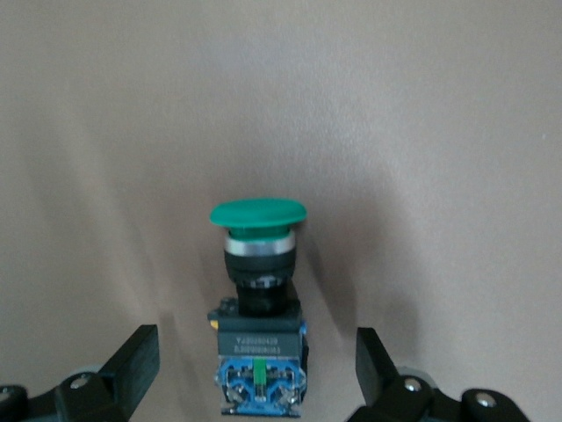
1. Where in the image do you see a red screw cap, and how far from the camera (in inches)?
This image doesn't seem to have a red screw cap in it.
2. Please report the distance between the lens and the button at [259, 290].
approximately 5.1 inches
